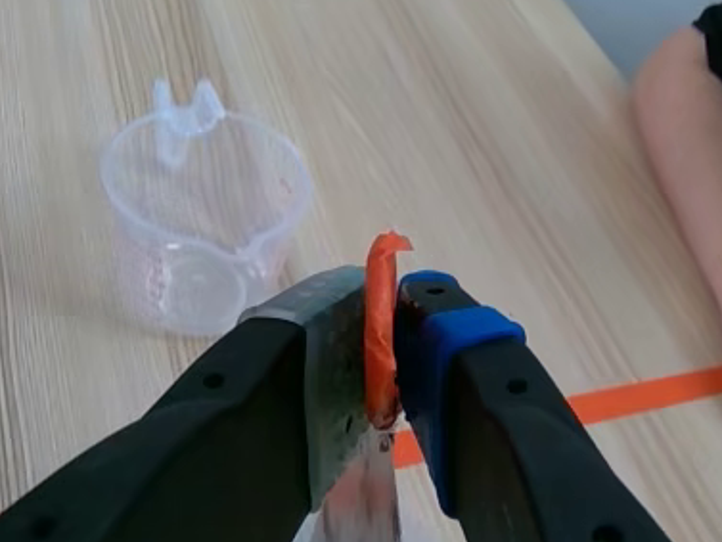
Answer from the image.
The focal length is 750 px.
In the comparison between pixel (519,173) and pixel (192,192), the closer to the camera is pixel (192,192).
In the comparison between pixel (90,261) and pixel (579,539), the closer to the camera is pixel (579,539).
In the comparison between pixel (121,383) and pixel (470,320), the closer to the camera is pixel (470,320).
The camera depth at pixel (12,144) is 45.9 cm.
The estimated distance from pixel (121,383) to pixel (519,173) is 33.4 cm.
The straight-line distance between pixel (579,539) and pixel (12,144) is 46.2 cm.
Going straight from pixel (470,320) to pixel (90,261) covers 35.1 cm.
